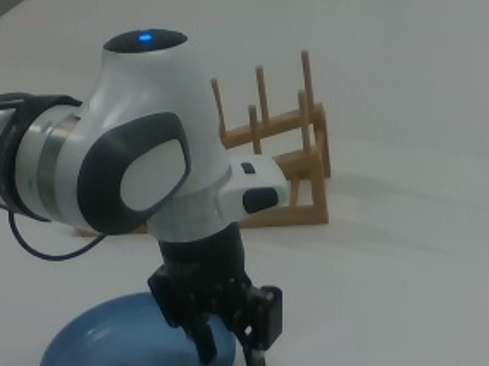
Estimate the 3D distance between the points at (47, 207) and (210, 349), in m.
0.297
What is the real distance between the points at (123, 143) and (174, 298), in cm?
27.2
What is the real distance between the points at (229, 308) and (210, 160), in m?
0.158
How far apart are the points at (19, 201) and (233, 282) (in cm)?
21.4
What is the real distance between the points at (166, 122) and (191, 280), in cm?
17.5
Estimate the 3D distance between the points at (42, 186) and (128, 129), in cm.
8.0
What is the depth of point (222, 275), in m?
0.928
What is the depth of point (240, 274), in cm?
94.3
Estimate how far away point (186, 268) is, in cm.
92.1
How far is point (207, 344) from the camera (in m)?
1.031
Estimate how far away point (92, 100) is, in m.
0.810
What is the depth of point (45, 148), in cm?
79.9
